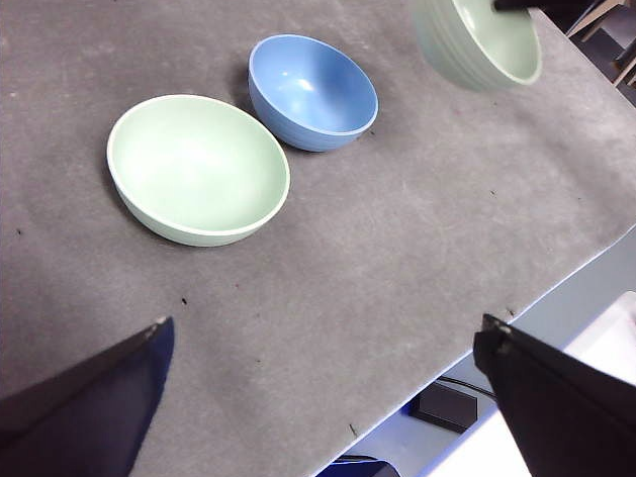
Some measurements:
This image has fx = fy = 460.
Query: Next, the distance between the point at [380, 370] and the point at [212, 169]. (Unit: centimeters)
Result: 22.8cm.
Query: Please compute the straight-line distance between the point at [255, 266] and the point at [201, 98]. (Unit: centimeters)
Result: 14.8cm.
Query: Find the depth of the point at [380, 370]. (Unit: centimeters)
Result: 38.1cm.
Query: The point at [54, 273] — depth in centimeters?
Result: 32.9cm.
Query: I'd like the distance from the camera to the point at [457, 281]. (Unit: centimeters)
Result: 46.7cm.
